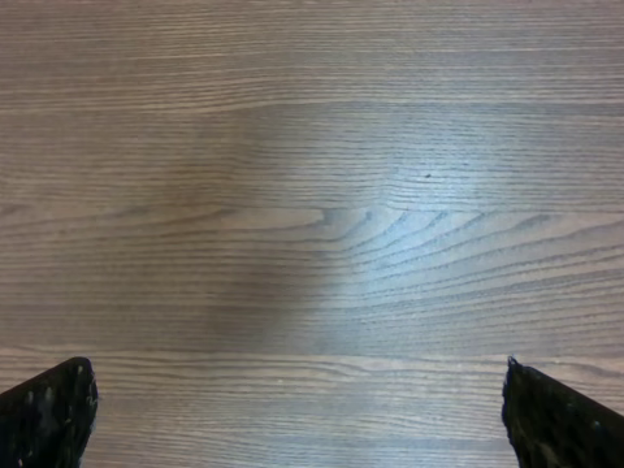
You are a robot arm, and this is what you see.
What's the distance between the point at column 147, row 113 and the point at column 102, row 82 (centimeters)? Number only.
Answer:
4.7
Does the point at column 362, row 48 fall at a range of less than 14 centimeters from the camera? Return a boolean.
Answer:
False
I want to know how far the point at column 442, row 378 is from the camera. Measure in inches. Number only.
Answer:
14.1
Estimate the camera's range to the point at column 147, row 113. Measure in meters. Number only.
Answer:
0.353
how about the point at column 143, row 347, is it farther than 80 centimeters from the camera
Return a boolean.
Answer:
False
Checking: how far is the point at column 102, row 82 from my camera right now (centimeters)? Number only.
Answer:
35.2
